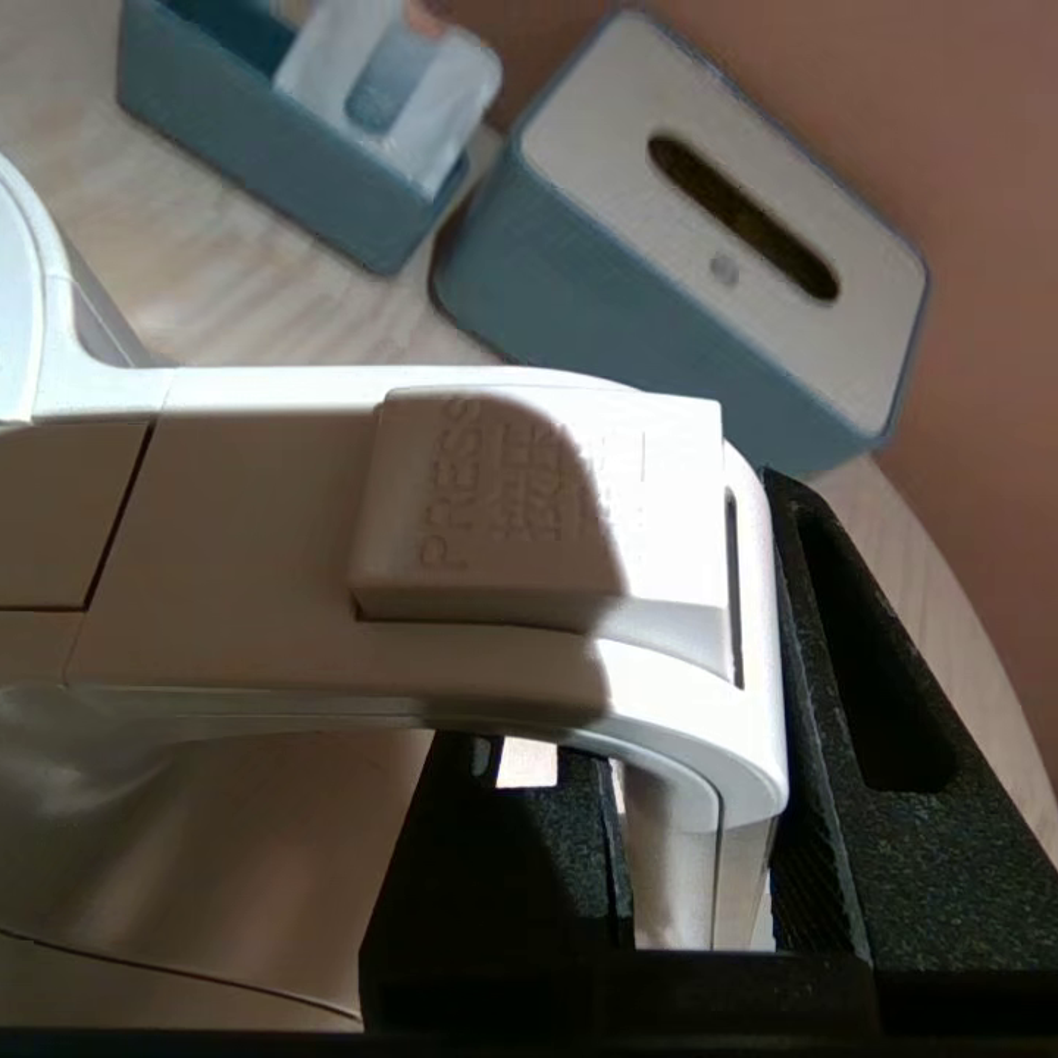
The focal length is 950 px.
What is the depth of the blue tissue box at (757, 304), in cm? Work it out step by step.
Physical span ≈ 17.2 cm
Opposite edges: (508, 141), (901, 398)
Span in pixels = sqrt((901 - 508)^2 + (398 - 141)^2) = 470 px
Depth = focal length * physical span / span in pixels = 950 * 17.2 / 470 = 34.8 cm
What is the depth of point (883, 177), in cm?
40.0
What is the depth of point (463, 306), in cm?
37.4
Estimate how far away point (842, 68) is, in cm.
37.1
